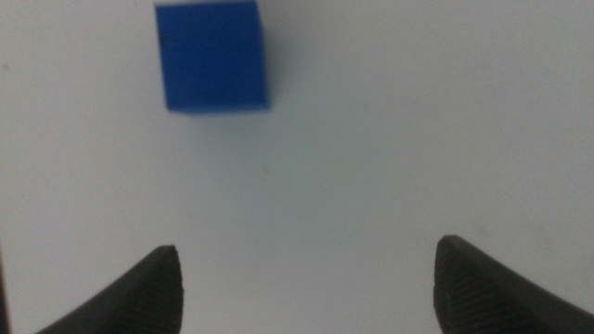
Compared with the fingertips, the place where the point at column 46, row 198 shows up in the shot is higher.
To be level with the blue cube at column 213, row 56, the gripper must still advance 11.0 cm.
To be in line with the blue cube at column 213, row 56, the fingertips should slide 4.4 cm left.
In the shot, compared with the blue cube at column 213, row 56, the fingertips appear lower.
